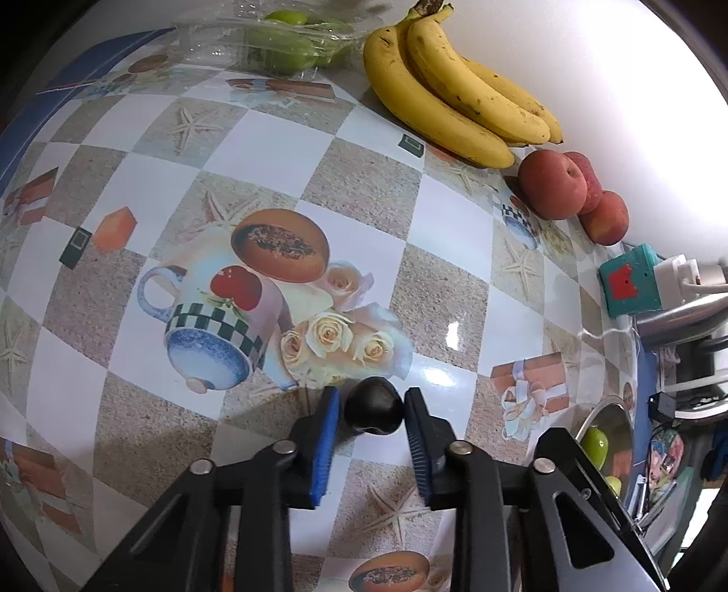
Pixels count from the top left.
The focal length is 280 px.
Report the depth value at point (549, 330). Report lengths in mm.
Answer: 194
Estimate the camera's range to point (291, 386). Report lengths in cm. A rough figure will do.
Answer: 12
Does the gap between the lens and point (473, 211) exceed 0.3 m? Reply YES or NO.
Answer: NO.
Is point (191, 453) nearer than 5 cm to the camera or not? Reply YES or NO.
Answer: NO.
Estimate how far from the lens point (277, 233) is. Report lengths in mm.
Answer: 134
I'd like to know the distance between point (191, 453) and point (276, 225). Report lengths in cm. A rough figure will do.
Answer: 12
